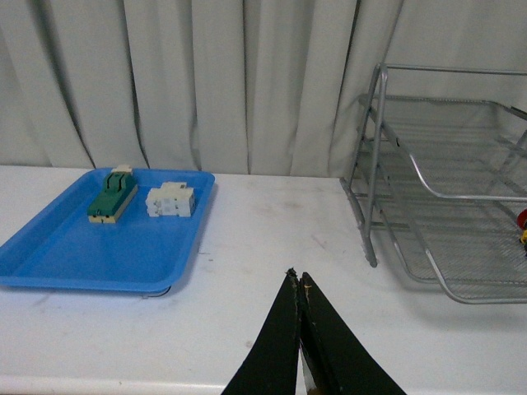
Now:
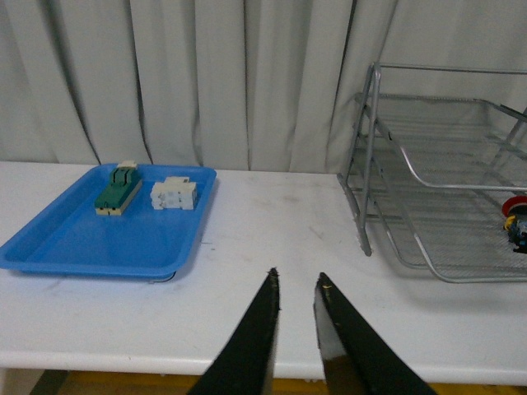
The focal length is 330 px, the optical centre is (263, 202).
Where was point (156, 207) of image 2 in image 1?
[151, 215]
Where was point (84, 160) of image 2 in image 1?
[78, 164]
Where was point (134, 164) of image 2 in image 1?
[129, 169]
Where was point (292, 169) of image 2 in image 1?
[293, 173]
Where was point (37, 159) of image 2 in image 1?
[30, 163]
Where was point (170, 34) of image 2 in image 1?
[165, 34]
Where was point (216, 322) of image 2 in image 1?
[213, 341]
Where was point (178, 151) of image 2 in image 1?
[175, 154]
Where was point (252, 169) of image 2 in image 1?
[252, 173]
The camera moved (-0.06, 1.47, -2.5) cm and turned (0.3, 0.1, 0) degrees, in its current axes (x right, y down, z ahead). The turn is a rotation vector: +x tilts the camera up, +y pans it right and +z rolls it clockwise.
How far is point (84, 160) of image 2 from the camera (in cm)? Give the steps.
Same point in image 1: (78, 164)
Lens distortion: small
With the camera's turn undone = (78, 164) rotated by (-0.3, -0.1, 0) degrees = (77, 166)
Disparity in x = 77 - 84 = -7 px, too small to triangulate
Depth ~ 75.6 cm
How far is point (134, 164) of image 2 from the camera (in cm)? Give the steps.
Same point in image 1: (129, 169)
Lens distortion: small
With the camera's turn undone = (129, 169) rotated by (-0.3, -0.1, 0) degrees = (128, 171)
Disparity in y = 171 - 164 = 7 px, too small to triangulate
Depth ~ 66.4 cm
